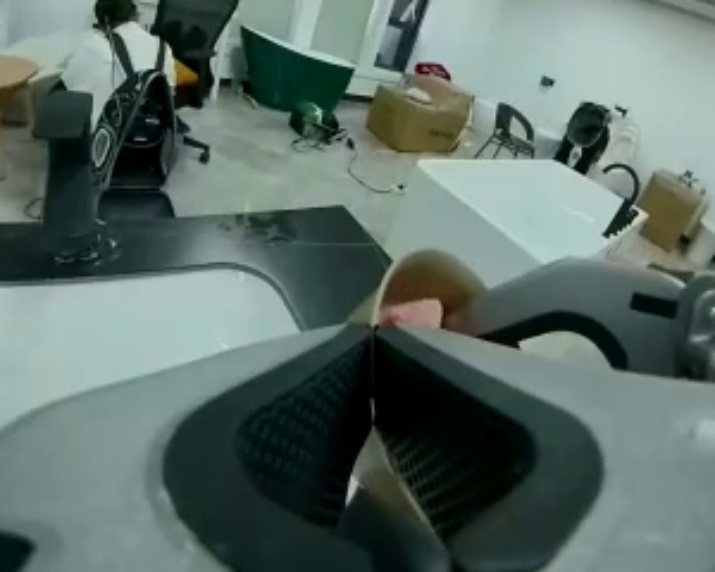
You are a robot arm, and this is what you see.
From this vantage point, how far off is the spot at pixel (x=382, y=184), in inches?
around 95.4 in
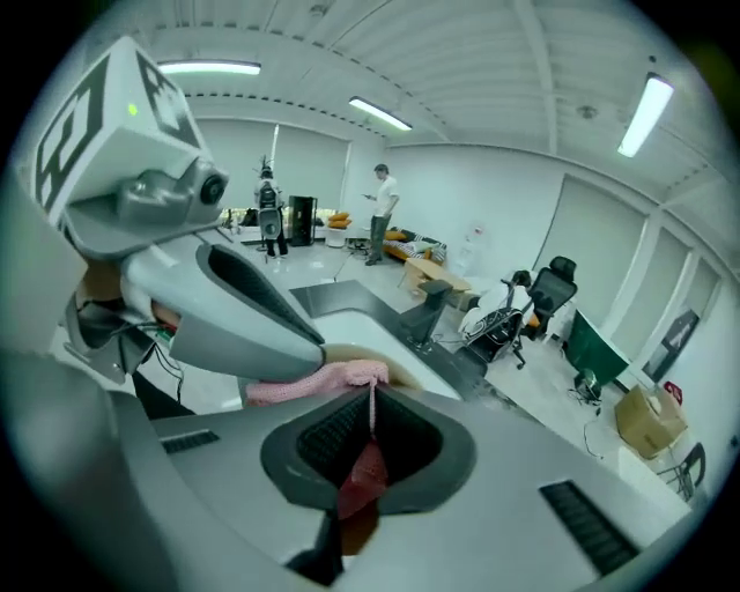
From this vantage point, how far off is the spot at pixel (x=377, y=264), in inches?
around 128.9 in
